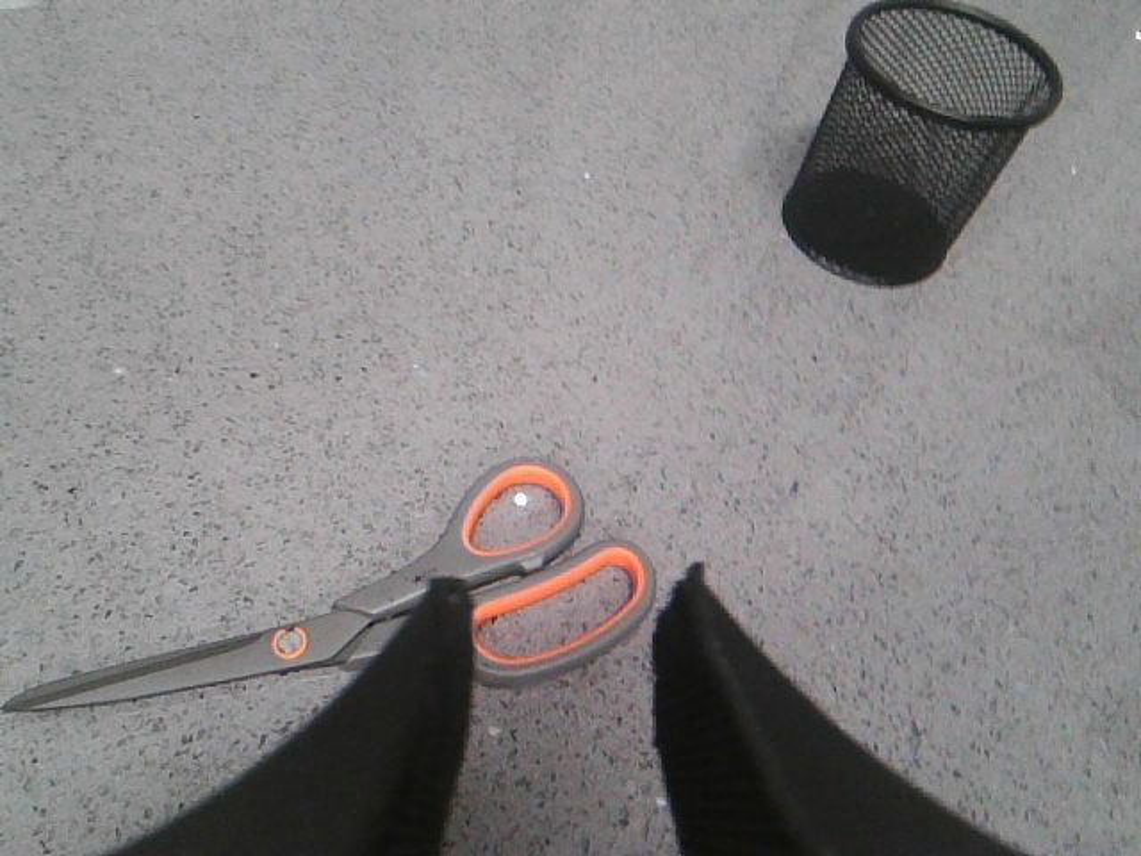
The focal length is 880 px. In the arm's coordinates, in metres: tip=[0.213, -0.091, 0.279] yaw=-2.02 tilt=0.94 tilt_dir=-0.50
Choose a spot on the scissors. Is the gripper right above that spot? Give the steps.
Scissors: at (343, 637)
Spot straight below the gripper: (497, 828)
Error right in the image ≈ -0.053 m
Error up in the image ≈ 0.053 m
Image right, in the arm's axes = (cos(yaw), sin(yaw)) = (cos(-2.02), sin(-2.02)) = (-0.434, -0.901)
Image up, in the arm's axes = (-sin(yaw), cos(yaw)) = (0.901, -0.434)
Move = error right · image right + error up · image up = -0.053 · (-0.434, -0.901) + 0.053 · (0.901, -0.434) = (0.071, 0.025) m
Target = tip + move = (0.213, -0.091) + (0.071, 0.025) = (0.284, -0.066) m
Distance to move = √(0.071² + 0.025²) = 0.075 m
Lined up (within 0.02 m)? 0.075 ≥ 0.02, so no
